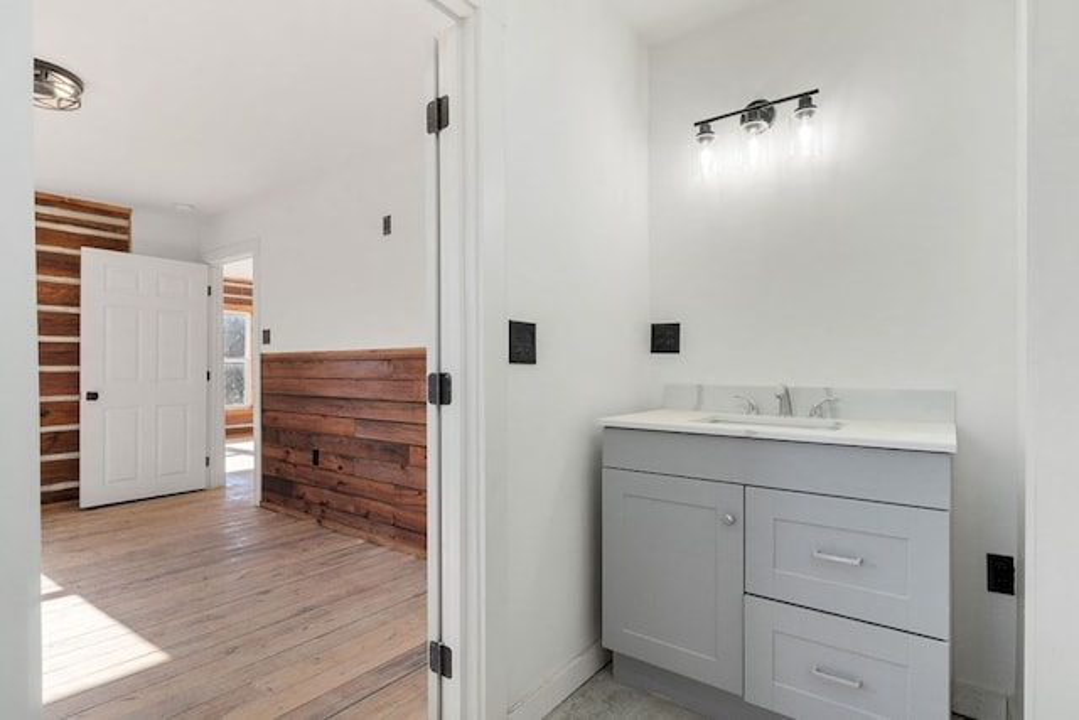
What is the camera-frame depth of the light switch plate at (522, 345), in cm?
166.8
